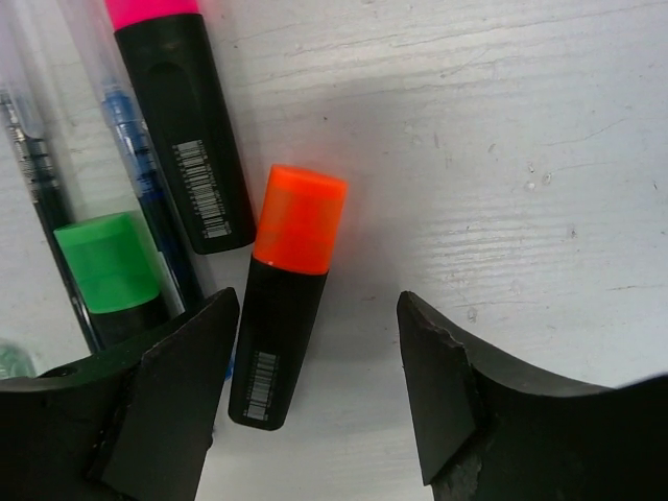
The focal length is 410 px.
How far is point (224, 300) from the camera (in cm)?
13.7
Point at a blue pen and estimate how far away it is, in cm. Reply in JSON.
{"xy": [142, 179], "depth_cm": 13.9}
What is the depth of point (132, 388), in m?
0.07
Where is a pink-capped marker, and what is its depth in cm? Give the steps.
Pixel: (179, 103)
Endpoints: (148, 130), (227, 109)
Size in pixels = √((227 - 148)² + (130 - 109)²) = 82 px
True size ≈ 2.6 cm
Distance from the camera = focal length · true size / size in pixels = 410 · 2.6 / 82 = 13.0 cm
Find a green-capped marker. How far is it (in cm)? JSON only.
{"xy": [110, 267], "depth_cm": 14.0}
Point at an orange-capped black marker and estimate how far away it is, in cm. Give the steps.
Pixel: (281, 297)
Endpoints: (245, 291), (317, 306)
Size in pixels = √((317 - 245)² + (306 - 291)²) = 74 px
True size ≈ 2.6 cm
Distance from the camera = focal length · true size / size in pixels = 410 · 2.6 / 74 = 14.4 cm
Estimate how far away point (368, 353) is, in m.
0.17
